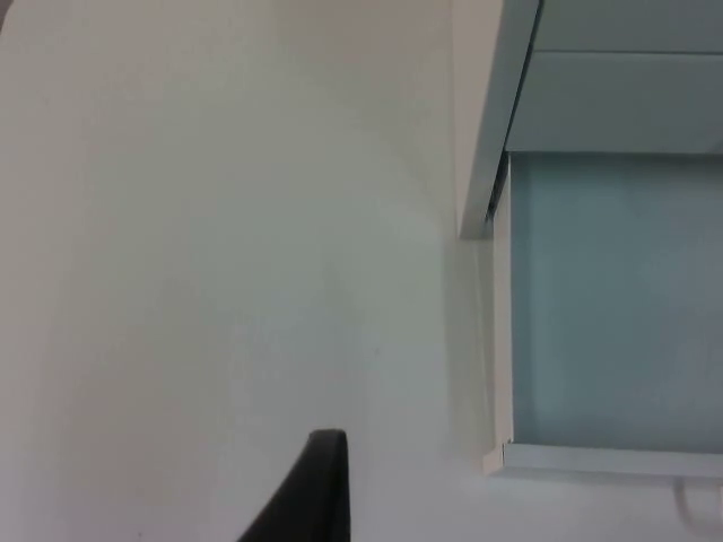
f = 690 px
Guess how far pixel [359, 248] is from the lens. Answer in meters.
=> Somewhere near 0.487m.
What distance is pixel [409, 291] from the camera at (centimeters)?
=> It's 47.0cm away.
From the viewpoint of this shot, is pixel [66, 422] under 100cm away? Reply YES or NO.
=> YES
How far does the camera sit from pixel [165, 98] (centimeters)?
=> 55.8cm or so.
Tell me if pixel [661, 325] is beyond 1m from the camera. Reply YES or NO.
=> NO
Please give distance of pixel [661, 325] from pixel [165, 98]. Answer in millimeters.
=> That's roughly 407mm.
